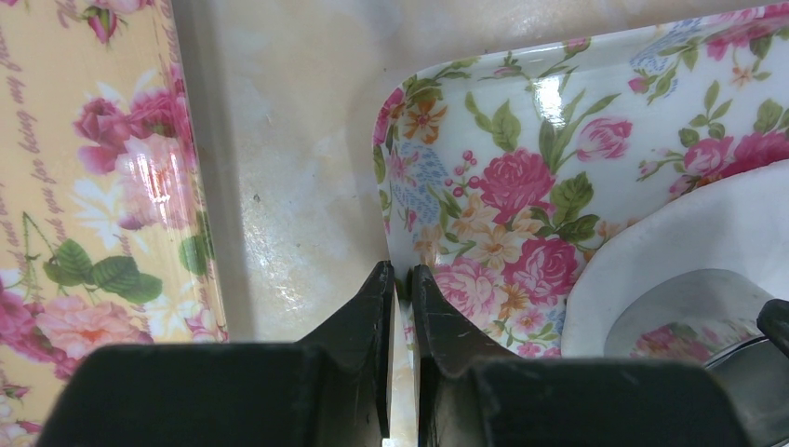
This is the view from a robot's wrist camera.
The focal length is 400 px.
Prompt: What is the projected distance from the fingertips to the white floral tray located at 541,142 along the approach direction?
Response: Looks like 2.9 centimetres.

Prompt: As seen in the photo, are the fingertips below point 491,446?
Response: No.

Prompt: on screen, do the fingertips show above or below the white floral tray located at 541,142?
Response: The fingertips appear below the white floral tray located at 541,142 in the frame.

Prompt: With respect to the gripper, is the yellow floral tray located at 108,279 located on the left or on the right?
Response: Left for the yellow floral tray located at 108,279.

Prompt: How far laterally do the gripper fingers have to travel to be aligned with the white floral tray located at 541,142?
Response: Just about 4.8 centimetres right.

